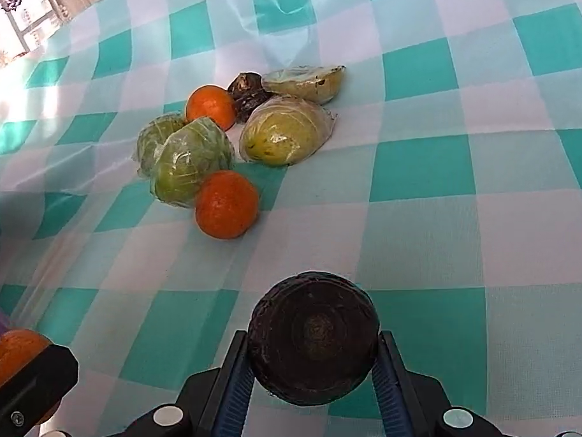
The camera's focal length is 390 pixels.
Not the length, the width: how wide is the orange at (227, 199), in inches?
Best guess: 1.4 in.
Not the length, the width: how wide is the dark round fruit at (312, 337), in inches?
Best guess: 1.5 in.
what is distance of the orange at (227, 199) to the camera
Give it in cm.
It's 20.0 cm away.
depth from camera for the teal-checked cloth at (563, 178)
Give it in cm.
17.1 cm or so.
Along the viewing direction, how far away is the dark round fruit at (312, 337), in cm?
The camera is 10.7 cm from the dark round fruit at (312, 337).
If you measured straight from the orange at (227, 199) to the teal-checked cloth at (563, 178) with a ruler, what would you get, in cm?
Estimated: 17.7 cm.
